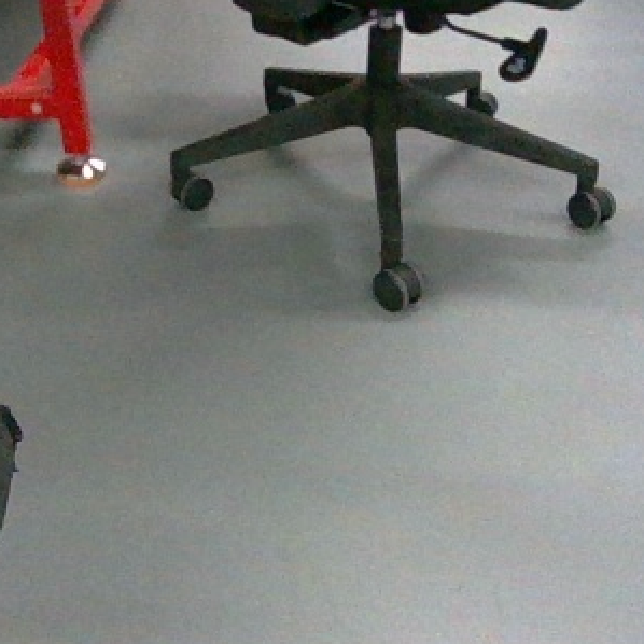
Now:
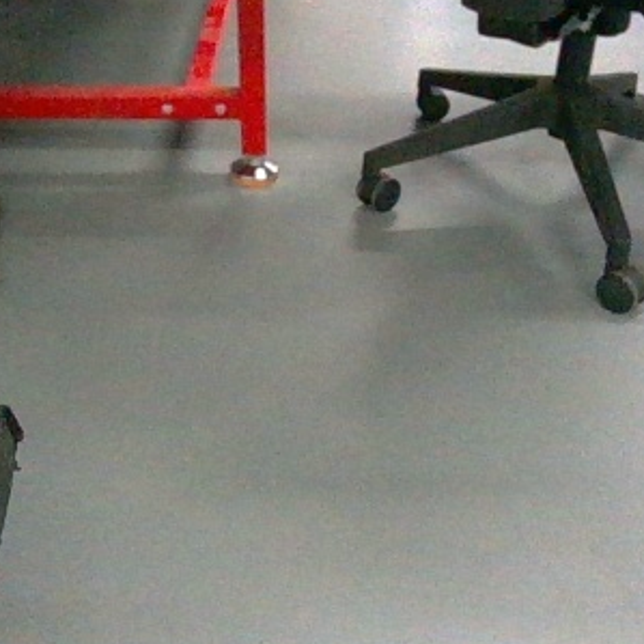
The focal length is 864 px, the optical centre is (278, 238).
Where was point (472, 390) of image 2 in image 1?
[219, 388]
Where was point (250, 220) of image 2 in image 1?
[66, 219]
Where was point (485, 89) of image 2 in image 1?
[316, 87]
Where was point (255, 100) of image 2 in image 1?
[72, 99]
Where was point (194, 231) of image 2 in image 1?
[2, 229]
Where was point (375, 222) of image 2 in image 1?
[186, 221]
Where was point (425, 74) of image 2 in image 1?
[270, 73]
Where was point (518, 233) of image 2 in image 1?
[322, 231]
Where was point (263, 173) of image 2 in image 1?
[90, 172]
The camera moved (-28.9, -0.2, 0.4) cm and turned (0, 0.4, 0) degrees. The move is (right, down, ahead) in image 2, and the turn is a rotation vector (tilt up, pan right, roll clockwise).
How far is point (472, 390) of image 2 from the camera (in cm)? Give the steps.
Match in image 1: (219, 388)
Lens distortion: small
Without the rotation = (219, 388) rotated by (0, -0.4, 0) degrees = (213, 388)
Shift in x = 213 - 472 = -259 px
Pixels from centre = 213 - 278 = -65 px
Depth = (focal length * move right - pixels from centre * move ahead) / shift = (864 * (-28.9) - (-65) * 0.4) / (-259) = (-24969.6 - (-26)) / (-259) = -24943.6 / (-259) = 96.3 cm
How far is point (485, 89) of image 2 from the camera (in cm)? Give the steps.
Match in image 1: (316, 87)
Lens distortion: small
Without the rotation = (316, 87) rotated by (0, -0.4, 0) degrees = (310, 87)
Shift in x = 310 - 485 = -175 px
Pixels from centre = 310 - 278 = 32 px
Depth = (focal length * move right - pixels from centre * move ahead) / shift = (864 * (-28.9) - 32 * 0.4) / (-175) = (-24969.6 - 12.8) / (-175) = -24982.4 / (-175) = 142.8 cm
